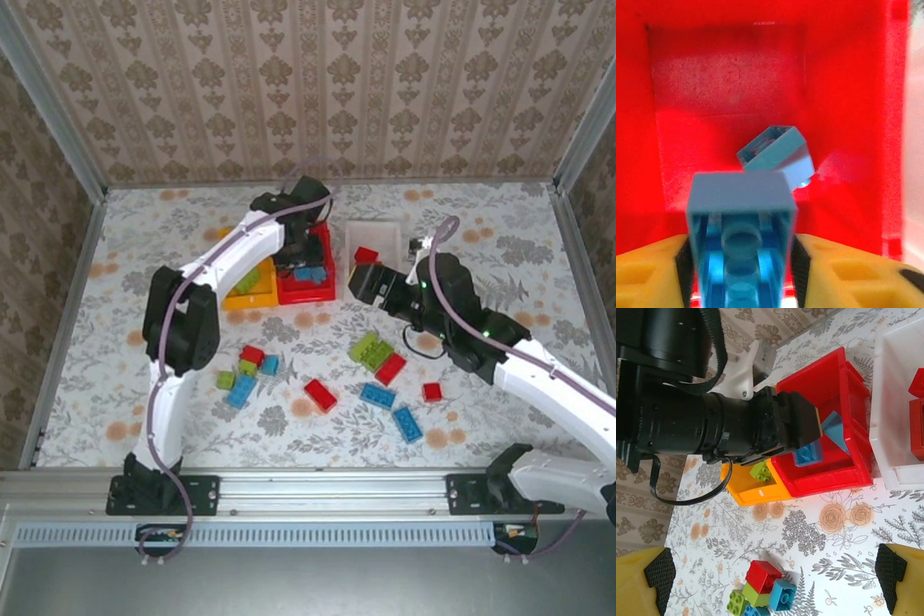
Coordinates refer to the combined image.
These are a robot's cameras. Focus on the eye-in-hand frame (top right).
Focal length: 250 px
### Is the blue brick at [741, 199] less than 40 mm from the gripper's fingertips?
yes

